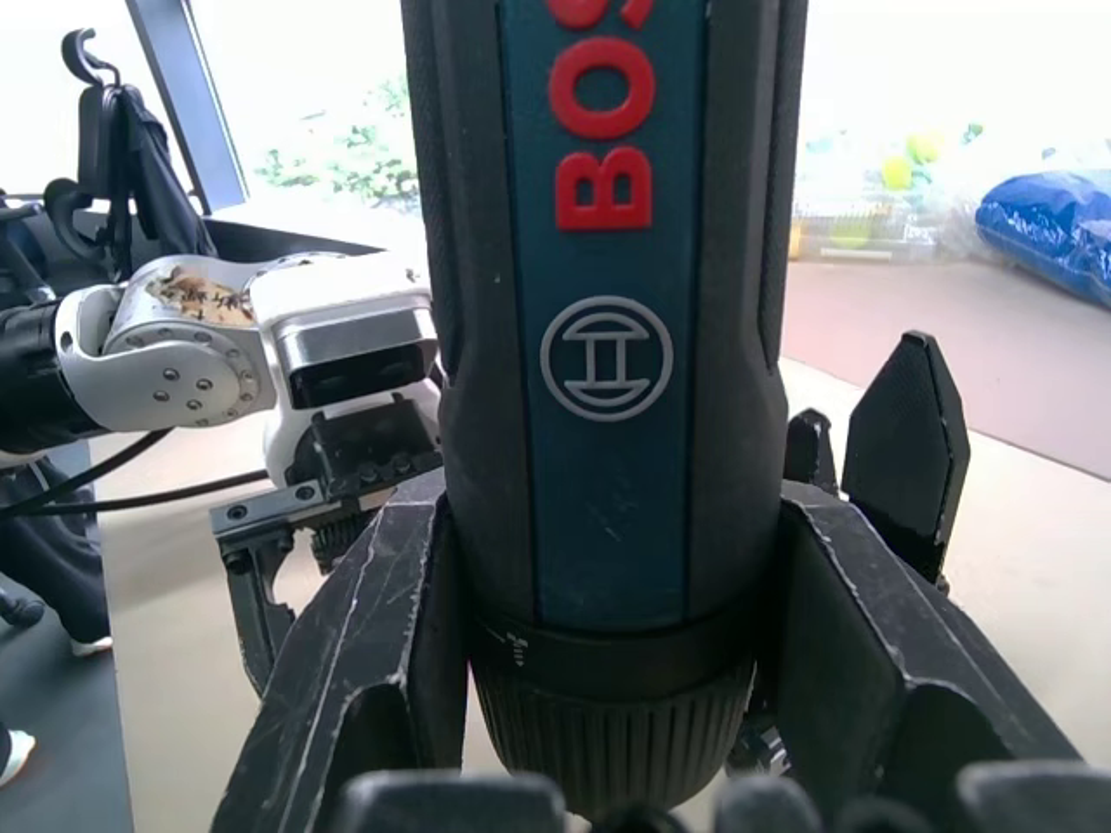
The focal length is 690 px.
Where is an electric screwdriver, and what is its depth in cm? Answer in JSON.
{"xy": [608, 139], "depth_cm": 5.8}
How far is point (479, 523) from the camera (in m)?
0.071
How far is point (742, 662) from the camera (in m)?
0.079
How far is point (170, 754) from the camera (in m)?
0.218
